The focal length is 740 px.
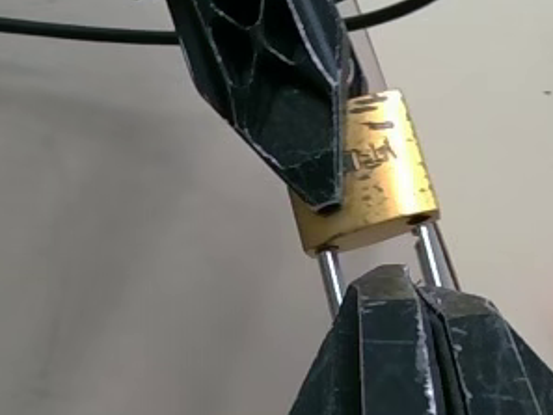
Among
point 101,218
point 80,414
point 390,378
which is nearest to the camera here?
point 390,378

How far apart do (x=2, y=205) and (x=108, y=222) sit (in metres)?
0.036

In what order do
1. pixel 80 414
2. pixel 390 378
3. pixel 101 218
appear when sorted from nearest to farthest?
pixel 390 378
pixel 80 414
pixel 101 218

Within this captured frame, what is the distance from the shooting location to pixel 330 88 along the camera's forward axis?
0.116 m

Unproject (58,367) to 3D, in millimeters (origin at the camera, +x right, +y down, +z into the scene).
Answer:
(-68, 51, 237)

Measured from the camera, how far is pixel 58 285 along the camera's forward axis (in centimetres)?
25.3

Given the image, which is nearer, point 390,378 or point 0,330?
point 390,378

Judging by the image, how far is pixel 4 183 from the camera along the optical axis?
268 millimetres

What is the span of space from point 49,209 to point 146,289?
0.144ft

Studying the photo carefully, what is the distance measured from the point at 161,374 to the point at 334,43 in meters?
0.162

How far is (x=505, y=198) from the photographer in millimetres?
376

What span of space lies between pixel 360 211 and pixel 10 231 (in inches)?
6.80

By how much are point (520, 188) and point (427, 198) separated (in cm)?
28.6

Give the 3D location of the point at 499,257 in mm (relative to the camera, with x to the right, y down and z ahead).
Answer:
(108, 24, 347)

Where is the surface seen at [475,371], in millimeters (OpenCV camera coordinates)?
(19, 16, 69)

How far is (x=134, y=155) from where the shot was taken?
29.6 centimetres

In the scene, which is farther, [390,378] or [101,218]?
[101,218]

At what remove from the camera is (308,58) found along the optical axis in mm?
114

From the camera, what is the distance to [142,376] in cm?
24.6

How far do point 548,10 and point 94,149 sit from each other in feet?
1.189

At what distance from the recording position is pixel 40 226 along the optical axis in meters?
0.264

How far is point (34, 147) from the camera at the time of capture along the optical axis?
0.921 ft
